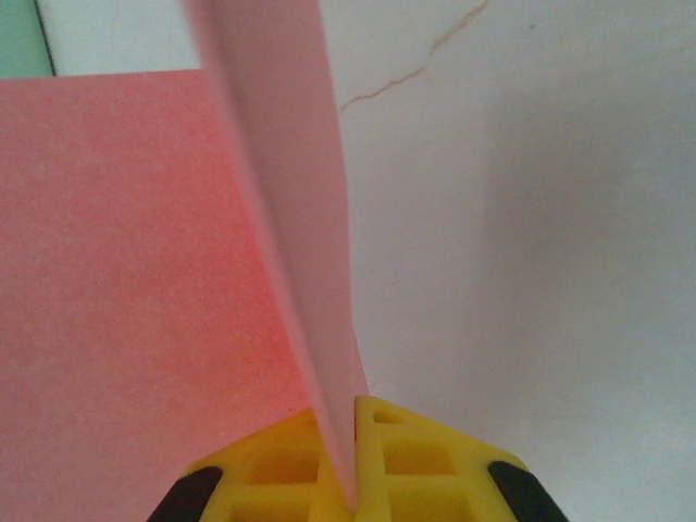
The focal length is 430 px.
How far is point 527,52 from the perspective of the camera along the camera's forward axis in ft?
0.37

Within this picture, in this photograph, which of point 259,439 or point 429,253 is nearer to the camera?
point 259,439

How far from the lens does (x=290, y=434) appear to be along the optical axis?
73mm

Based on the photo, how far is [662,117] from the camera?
0.322ft

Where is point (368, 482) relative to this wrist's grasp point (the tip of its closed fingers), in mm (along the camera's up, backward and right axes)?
(4, 34, 1)

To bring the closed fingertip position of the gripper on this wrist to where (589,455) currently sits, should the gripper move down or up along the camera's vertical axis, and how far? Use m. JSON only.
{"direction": "down", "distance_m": 0.024}

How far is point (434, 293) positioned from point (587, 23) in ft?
0.29

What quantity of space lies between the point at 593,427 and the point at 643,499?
2.3 centimetres

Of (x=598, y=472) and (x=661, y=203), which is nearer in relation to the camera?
(x=661, y=203)

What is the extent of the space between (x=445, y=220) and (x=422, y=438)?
82 mm

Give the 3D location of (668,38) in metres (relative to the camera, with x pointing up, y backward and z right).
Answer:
(0.049, -0.094, 0.071)

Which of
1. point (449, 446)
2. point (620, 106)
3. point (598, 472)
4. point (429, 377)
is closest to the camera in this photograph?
point (449, 446)

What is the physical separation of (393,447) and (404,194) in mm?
93

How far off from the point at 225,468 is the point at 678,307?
0.11 metres

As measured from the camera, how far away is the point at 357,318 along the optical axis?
0.17m

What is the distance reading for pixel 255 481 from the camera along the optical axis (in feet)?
0.20

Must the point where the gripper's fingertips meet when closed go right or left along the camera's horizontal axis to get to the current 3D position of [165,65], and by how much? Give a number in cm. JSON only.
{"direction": "left", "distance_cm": 9.1}

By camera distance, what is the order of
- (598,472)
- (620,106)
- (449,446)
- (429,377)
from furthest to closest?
(429,377) → (598,472) → (620,106) → (449,446)

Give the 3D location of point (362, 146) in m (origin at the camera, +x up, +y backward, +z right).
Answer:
(0.040, -0.151, 0.005)

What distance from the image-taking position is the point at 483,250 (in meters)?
0.13

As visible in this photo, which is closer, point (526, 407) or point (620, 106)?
point (620, 106)

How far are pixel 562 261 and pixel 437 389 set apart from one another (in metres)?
0.07

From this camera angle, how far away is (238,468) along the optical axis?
0.206ft

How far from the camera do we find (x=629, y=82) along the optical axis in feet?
0.33

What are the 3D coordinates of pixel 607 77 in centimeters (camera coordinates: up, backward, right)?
(4.4, -10.3, 6.3)

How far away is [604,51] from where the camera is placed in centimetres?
10.2

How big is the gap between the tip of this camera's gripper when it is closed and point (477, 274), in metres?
0.07
